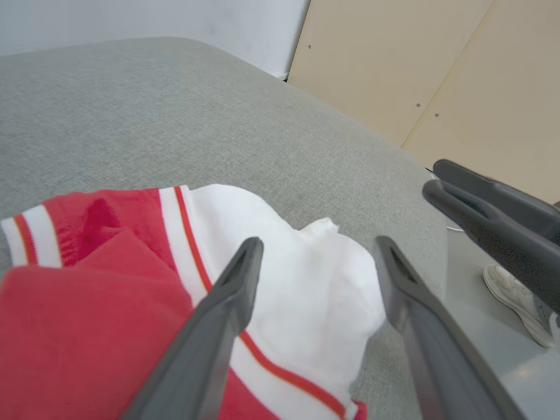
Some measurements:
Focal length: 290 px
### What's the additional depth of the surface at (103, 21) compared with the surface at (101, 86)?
23.3 centimetres

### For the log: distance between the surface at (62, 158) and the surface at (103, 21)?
46.4 centimetres

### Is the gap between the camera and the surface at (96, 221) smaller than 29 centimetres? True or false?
true

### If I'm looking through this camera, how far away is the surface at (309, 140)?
30.8 centimetres

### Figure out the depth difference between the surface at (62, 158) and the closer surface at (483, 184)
4.2 centimetres

